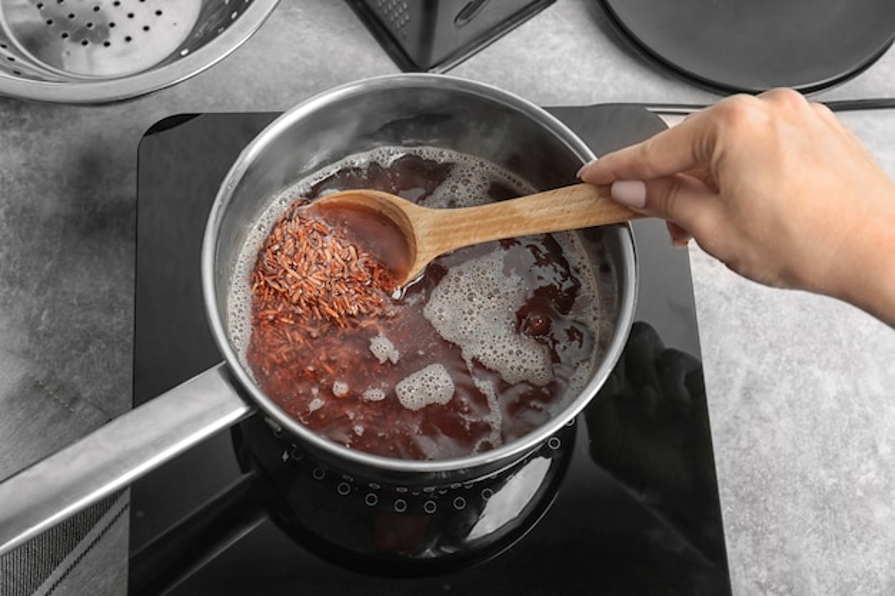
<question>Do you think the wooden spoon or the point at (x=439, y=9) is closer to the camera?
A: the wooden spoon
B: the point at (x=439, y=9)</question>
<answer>A</answer>
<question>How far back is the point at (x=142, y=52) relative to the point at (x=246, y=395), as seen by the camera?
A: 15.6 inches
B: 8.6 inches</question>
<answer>B</answer>
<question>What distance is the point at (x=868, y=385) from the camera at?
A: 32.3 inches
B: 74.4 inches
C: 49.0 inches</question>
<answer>A</answer>
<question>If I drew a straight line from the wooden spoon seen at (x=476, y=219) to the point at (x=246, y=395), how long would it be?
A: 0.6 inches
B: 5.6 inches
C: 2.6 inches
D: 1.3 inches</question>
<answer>B</answer>
